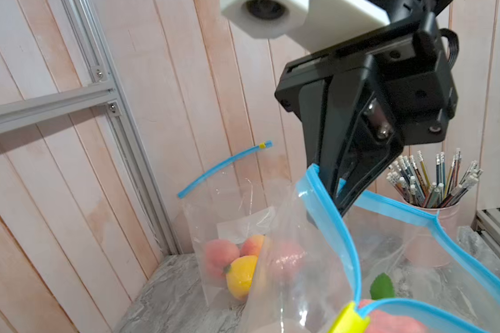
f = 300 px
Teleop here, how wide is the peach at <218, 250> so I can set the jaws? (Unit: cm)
I'd say 6.2 centimeters.

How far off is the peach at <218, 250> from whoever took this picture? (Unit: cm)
55.0 centimeters or so.

